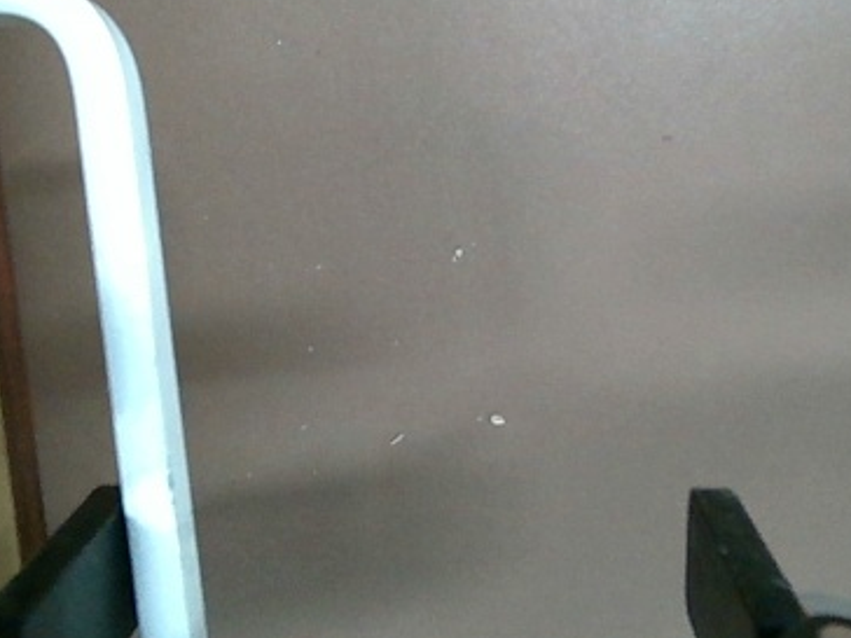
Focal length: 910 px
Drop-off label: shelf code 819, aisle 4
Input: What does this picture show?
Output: A close view of a brownish-grey surface with small pale specks, a white bar handle on the left, and dark gripper fingers at the bottom corners.
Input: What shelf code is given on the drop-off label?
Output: The shelf code is 819.
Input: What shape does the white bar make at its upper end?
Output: A rounded bend
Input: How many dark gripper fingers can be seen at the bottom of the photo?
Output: Two
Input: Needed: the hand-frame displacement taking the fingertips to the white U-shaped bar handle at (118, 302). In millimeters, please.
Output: left by 42; up by 49; back by 27
